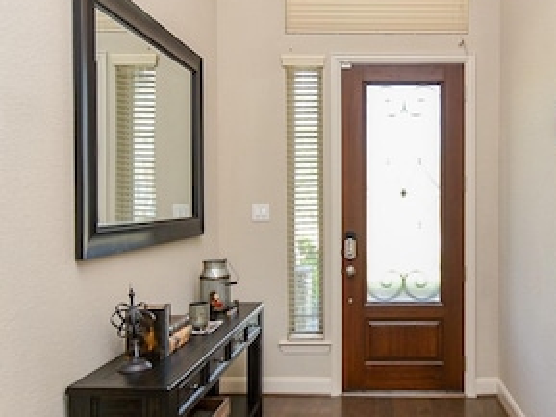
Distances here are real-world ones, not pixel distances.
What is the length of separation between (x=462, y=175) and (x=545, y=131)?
3.59 feet

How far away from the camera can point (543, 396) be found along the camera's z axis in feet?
8.39

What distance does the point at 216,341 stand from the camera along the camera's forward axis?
8.66ft

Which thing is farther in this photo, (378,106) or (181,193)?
(378,106)

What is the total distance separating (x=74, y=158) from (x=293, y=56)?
203cm

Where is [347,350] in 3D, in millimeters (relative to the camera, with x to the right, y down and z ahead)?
(508, 991, 3773)

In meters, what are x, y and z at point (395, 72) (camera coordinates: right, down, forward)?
(0.83, -0.95, 3.65)

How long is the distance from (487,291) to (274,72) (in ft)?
6.98

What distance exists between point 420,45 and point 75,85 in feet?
7.73

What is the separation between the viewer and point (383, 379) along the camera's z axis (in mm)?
3733

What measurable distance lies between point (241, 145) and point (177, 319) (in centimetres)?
148

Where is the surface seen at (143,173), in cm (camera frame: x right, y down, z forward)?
(-59, -16, 264)

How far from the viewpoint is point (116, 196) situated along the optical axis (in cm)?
238

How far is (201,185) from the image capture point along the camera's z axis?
3465 millimetres

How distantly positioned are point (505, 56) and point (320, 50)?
1.25 meters

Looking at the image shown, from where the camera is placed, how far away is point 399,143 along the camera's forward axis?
12.1 ft

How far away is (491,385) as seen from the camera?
11.7 feet

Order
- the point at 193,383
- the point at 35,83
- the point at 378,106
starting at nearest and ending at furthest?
1. the point at 35,83
2. the point at 193,383
3. the point at 378,106

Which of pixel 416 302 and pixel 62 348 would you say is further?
pixel 416 302

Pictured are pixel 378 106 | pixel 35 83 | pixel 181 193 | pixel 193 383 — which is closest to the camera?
pixel 35 83

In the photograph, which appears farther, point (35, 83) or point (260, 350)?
point (260, 350)

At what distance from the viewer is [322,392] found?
3.78 meters

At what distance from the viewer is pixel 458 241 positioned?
11.9 feet
